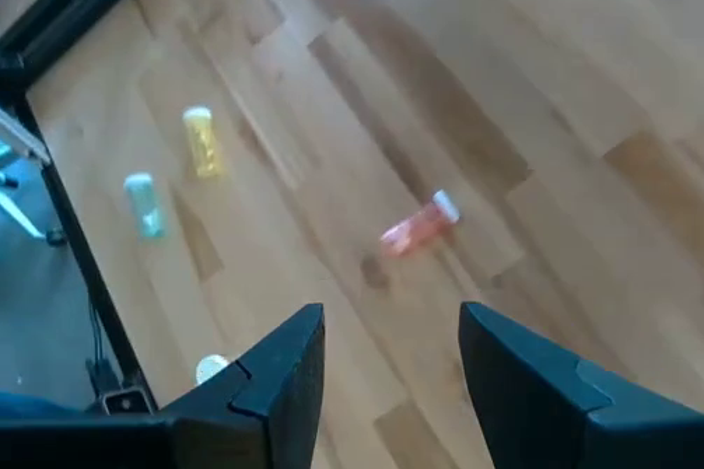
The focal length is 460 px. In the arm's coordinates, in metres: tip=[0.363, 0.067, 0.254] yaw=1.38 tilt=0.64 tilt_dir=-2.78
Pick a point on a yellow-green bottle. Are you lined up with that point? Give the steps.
Yellow-green bottle: at (196, 116)
Going straight down, the gripper lands at: (494, 321)
Gap right in the picture ≈ -0.270 m
Gap up in the picture ≈ 0.200 m
Picture right, in the arm's axes = (cos(yaw), sin(yaw)) = (cos(1.38), sin(1.38)) = (0.190, 0.982)
Picture up, in the arm's axes = (-sin(yaw), cos(yaw)) = (-0.982, 0.190)
Move = gap right × picture right + gap up × picture up = -0.270 × (0.190, 0.982) + 0.200 × (-0.982, 0.190) = (-0.248, -0.227) m
New position = tip + move = (0.363, 0.067) + (-0.248, -0.227) = (0.115, -0.160) m
Distance to move = √((-0.248)² + (-0.227)²) = 0.336 m
Lined up (within 0.02 m)? 0.336 ≥ 0.02, so no
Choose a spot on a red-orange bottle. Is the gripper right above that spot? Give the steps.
Red-orange bottle: at (435, 219)
Going straight down, the gripper lands at: (494, 321)
Gap right in the picture ≈ -0.042 m
Gap up in the picture ≈ 0.084 m
Picture right, in the arm's axes = (cos(yaw), sin(yaw)) = (cos(1.38), sin(1.38)) = (0.190, 0.982)
Picture up, in the arm's axes = (-sin(yaw), cos(yaw)) = (-0.982, 0.190)
Move = gap right × picture right + gap up × picture up = -0.042 × (0.190, 0.982) + 0.084 × (-0.982, 0.190) = (-0.090, -0.025) m
New position = tip + move = (0.363, 0.067) + (-0.090, -0.025) = (0.273, 0.042) m
Distance to move = √((-0.090)² + (-0.025)²) = 0.093 m
Lined up (within 0.02 m)? 0.093 ≥ 0.02, so no
